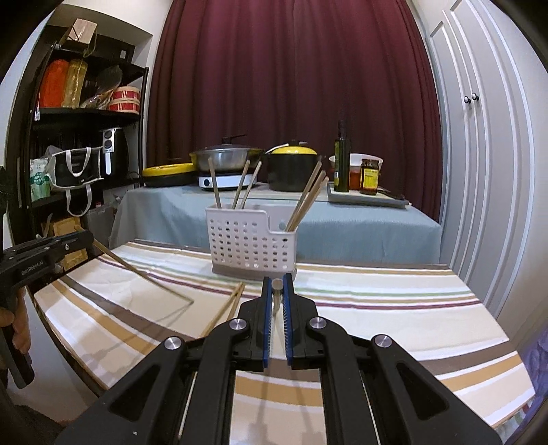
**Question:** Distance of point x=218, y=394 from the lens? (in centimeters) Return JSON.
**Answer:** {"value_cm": 4.1}

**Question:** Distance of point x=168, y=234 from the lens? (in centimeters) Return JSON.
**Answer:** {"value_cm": 74.8}

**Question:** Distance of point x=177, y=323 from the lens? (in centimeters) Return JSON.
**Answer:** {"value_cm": 28.0}

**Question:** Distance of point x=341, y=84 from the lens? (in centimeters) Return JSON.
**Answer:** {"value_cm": 88.8}

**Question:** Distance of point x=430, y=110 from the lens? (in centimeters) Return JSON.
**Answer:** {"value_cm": 67.7}

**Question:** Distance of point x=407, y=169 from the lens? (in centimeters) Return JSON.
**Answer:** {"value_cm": 89.4}

